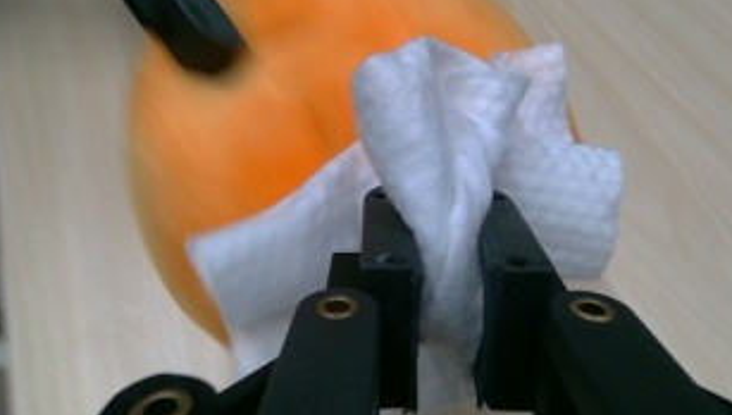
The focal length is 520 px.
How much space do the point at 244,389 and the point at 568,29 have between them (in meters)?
0.26

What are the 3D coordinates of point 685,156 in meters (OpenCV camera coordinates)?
(0.138, -0.022, 0.218)

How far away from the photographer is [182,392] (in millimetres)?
58

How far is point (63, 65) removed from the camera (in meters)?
0.25

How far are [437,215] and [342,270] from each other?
1.8 centimetres

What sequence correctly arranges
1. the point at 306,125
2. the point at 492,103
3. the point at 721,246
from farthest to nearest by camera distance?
1. the point at 721,246
2. the point at 306,125
3. the point at 492,103

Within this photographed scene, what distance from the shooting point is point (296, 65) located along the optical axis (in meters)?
0.13

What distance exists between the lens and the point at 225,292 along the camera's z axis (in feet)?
0.32

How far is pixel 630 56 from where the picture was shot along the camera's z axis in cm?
25.2

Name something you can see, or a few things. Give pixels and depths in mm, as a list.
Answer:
- crumpled white wipe (473, 156): 91 mm

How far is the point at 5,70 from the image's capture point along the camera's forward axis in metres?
0.24

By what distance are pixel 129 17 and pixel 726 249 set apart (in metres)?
0.29

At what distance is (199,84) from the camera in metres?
0.13

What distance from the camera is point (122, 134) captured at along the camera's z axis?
8.81 inches

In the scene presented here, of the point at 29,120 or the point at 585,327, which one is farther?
the point at 29,120

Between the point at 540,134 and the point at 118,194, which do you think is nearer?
the point at 540,134

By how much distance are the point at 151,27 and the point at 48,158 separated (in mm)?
128

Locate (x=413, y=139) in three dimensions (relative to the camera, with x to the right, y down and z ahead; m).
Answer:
(0.008, -0.011, 0.085)
